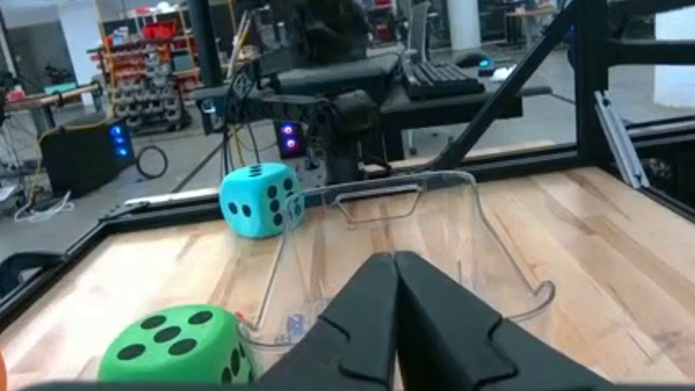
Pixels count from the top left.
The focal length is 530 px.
The spot at (182, 125) is how far from the camera? Answer in a sentence.
=> Relative to the camera, the spot at (182, 125) sits at a depth of 5418 mm.
dist the spot at (473, 148) to the spot at (658, 365)? Answer in a sentence.
=> In the real scene, the spot at (473, 148) and the spot at (658, 365) are separated by 499 mm, point to point.
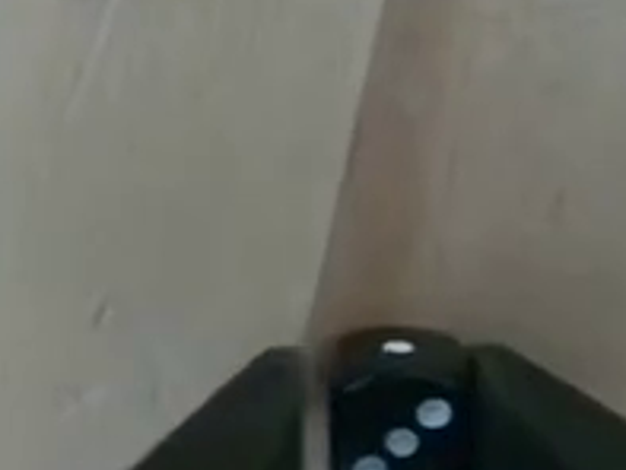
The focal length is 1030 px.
The spot at (376, 33) is how far from the camera? Answer in a sentence.
=> Relative to the camera, the spot at (376, 33) sits at a depth of 102 mm.
dist the spot at (424, 109) to the spot at (376, 33)? Answer in a sentence.
=> In the real scene, the spot at (424, 109) and the spot at (376, 33) are separated by 9 mm, point to point.
